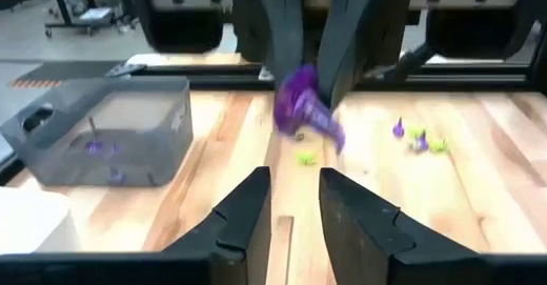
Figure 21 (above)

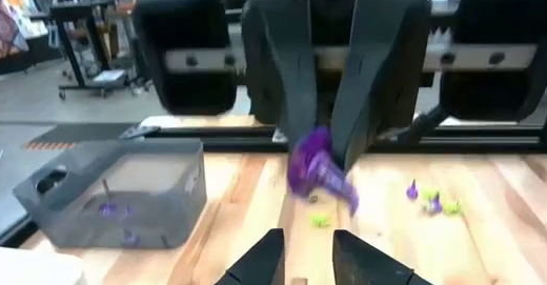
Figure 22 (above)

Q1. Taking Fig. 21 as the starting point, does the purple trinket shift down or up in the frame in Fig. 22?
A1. down

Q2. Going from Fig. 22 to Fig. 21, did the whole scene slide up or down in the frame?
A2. up

